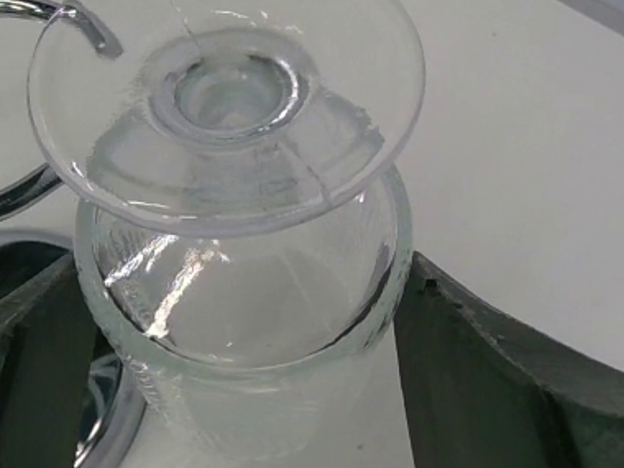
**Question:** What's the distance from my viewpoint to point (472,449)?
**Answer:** It's about 9.7 centimetres away.

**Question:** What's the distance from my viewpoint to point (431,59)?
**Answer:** It's about 38.3 centimetres away.

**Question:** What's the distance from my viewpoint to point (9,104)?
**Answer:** It's about 37.5 centimetres away.

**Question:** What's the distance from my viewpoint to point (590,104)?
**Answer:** It's about 36.7 centimetres away.

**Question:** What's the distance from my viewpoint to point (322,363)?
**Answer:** It's about 12.3 centimetres away.

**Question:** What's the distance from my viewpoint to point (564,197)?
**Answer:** It's about 34.1 centimetres away.

